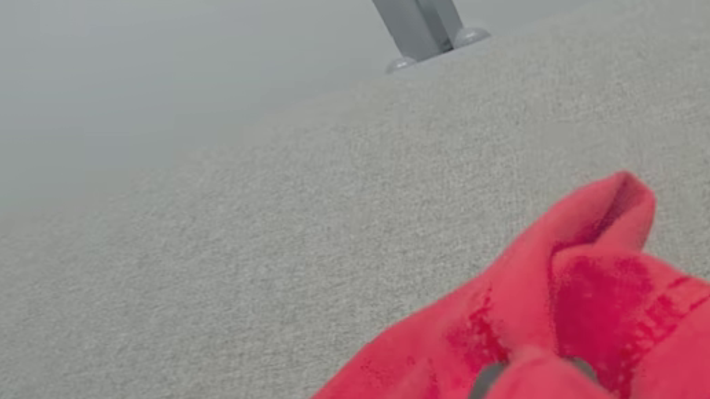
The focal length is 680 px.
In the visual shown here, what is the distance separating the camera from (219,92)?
2.449ft

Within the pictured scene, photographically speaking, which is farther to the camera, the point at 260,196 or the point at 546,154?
the point at 260,196

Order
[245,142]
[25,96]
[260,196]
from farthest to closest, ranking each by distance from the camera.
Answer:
[25,96]
[245,142]
[260,196]

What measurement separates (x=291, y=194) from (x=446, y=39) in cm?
40.2

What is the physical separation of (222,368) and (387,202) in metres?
0.089

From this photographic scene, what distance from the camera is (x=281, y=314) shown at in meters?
0.257

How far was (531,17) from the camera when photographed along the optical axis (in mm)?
641

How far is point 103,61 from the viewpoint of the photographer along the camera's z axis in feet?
2.448

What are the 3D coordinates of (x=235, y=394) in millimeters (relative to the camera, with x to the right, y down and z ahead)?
(-40, 66, 237)

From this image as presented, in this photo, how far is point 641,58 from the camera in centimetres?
27.7

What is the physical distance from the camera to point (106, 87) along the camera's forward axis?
0.767 metres

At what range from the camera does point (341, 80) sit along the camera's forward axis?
711 mm

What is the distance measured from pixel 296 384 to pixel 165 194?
0.193 m

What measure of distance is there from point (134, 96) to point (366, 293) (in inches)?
22.84

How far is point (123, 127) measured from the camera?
794 mm

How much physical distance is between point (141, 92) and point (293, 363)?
0.581 m

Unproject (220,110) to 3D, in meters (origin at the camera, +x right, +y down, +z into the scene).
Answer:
(-0.128, -0.085, 0.758)

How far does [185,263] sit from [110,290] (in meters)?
0.041

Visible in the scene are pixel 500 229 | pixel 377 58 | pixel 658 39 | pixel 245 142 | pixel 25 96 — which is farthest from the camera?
pixel 25 96

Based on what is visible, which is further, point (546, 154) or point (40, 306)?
point (40, 306)

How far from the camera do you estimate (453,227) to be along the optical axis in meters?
0.248

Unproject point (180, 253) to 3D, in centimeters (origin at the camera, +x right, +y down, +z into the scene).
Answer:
(-7.6, 2.6, 33.1)

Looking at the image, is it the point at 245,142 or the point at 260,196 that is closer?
the point at 260,196
